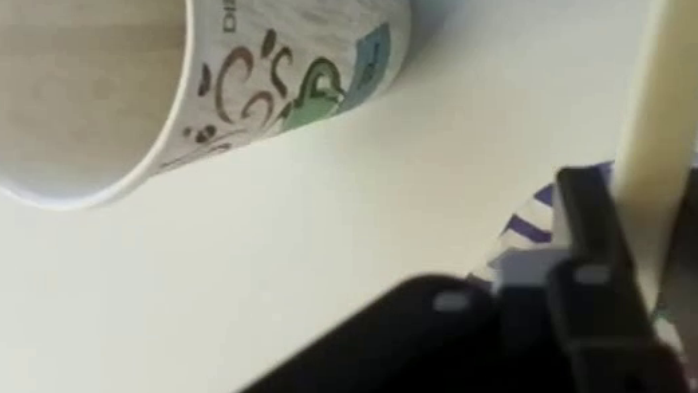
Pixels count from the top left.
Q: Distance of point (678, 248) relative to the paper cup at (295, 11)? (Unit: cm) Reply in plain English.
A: About 12.2 cm.
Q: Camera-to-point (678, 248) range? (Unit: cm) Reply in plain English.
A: The depth is 15.2 cm.
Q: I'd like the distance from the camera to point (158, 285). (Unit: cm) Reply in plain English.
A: 38.0 cm.
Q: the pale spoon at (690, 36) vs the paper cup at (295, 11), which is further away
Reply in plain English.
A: The paper cup, by depth.
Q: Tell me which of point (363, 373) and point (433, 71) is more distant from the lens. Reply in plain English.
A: Point (433, 71), I'd say.
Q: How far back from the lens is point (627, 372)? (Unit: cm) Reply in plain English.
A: The depth is 9.9 cm.
